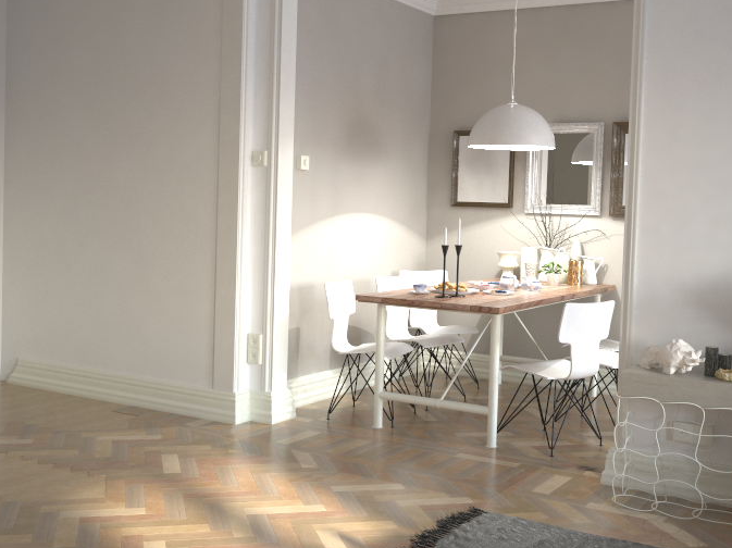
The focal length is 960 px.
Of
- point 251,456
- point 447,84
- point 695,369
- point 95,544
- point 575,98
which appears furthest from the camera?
point 447,84

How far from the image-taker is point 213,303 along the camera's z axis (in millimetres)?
5473

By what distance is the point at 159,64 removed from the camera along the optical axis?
221 inches

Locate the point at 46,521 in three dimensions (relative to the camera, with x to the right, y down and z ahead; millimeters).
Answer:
(-1223, 945, 3711)

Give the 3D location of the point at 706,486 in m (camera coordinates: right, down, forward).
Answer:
(1.48, 0.92, 4.23)

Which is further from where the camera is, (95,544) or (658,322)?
(658,322)

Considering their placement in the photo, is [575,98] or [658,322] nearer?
[658,322]

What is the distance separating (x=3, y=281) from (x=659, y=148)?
4.31 meters

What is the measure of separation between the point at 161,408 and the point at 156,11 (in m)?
2.32

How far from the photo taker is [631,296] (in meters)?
4.37

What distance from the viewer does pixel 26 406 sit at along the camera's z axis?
5692 millimetres

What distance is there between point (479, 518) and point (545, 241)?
3.25 meters

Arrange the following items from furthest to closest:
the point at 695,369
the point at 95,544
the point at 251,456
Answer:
the point at 251,456 → the point at 695,369 → the point at 95,544

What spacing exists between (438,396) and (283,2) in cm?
271

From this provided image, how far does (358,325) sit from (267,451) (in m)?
1.83

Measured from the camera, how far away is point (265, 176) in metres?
5.40

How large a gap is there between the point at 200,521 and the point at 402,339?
2.47 metres

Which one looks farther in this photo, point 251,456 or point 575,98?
point 575,98

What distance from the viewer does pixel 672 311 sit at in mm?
4287

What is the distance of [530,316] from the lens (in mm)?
6899

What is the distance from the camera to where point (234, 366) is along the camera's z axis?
17.7ft

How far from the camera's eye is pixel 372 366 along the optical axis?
6.66 metres

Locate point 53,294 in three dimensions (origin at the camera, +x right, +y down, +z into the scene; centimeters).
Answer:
(-199, 13, 615)
